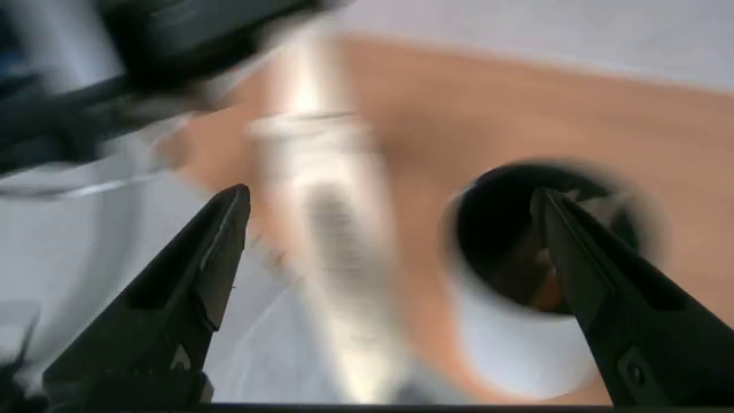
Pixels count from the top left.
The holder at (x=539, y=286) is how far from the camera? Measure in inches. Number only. 10.5
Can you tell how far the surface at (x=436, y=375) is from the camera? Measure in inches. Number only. 17.1
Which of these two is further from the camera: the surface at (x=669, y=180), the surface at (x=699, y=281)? surface at (x=669, y=180)
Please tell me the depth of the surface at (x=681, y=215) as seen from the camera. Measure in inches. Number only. 18.9
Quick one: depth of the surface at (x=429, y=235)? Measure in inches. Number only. 22.3
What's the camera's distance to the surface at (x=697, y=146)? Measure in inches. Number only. 21.3
